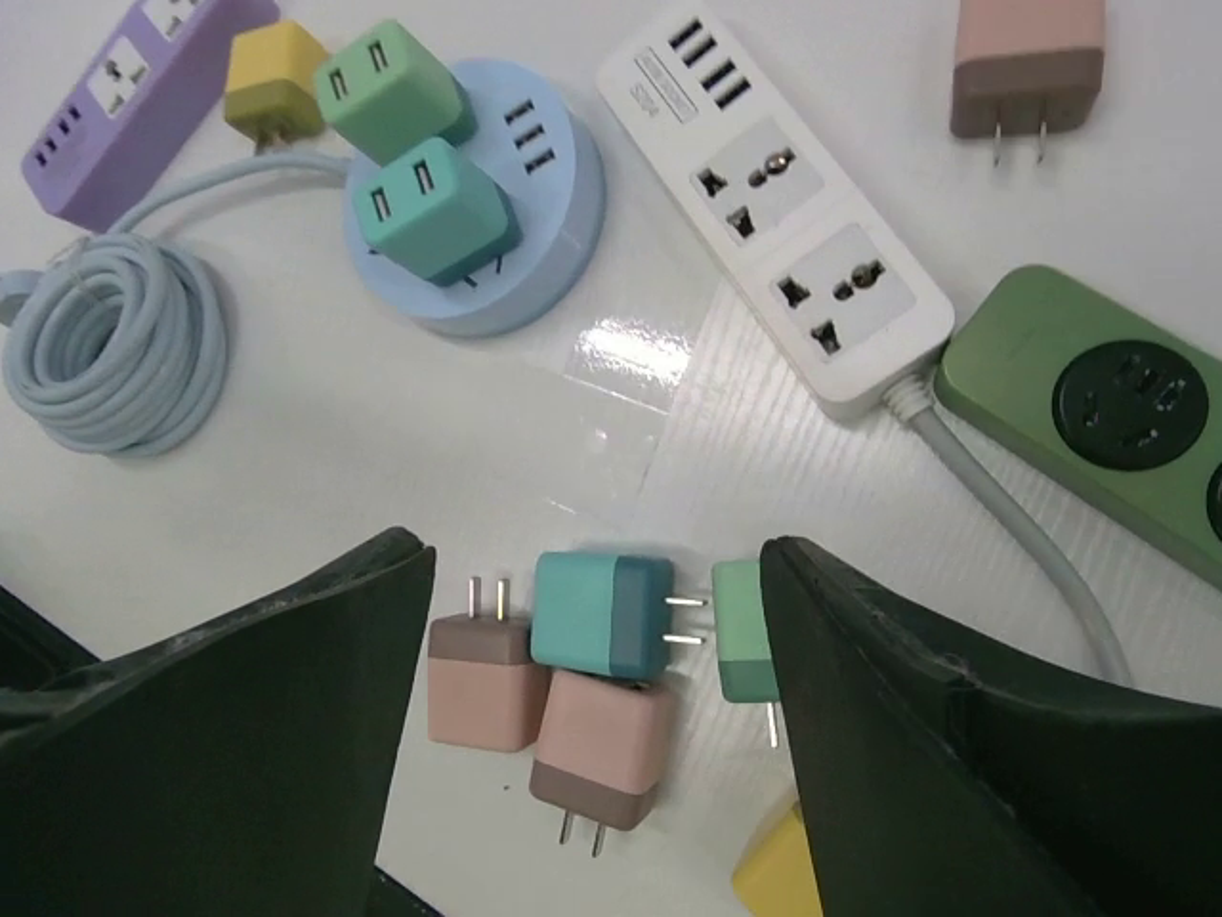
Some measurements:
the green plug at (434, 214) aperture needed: 4.6 cm
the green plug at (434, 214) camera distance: 24.3 cm
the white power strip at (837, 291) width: 4.7 cm
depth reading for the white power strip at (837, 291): 23.7 cm
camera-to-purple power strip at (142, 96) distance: 36.5 cm
